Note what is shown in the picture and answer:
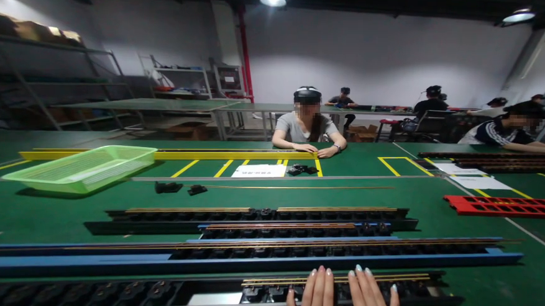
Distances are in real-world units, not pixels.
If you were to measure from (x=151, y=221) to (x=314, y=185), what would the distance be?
1.746 feet

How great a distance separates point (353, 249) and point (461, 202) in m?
0.516

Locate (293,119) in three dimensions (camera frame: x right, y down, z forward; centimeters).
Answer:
(16.5, -33.4, 147.6)

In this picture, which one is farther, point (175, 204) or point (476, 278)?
point (175, 204)

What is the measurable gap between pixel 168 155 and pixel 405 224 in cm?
115.6

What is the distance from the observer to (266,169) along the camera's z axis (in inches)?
39.42

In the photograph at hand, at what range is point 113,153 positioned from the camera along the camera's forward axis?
3.991ft

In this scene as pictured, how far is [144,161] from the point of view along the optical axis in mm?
1124

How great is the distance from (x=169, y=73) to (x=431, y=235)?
10274 mm

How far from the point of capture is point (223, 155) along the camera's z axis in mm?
1160

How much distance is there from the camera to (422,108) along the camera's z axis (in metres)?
2.996

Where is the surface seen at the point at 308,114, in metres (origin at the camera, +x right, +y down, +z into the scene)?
(0.255, -0.354, 1.342)

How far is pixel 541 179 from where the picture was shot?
26.02 inches

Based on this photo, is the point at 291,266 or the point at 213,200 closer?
the point at 291,266

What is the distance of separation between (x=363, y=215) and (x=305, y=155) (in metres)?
0.592

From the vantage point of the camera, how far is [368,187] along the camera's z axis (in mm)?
737

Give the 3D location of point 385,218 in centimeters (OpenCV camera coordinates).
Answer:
(31.9, 25.2, 49.0)

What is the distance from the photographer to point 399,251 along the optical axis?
384 mm

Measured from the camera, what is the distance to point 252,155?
1.123 metres

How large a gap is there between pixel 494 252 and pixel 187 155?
51.34 inches
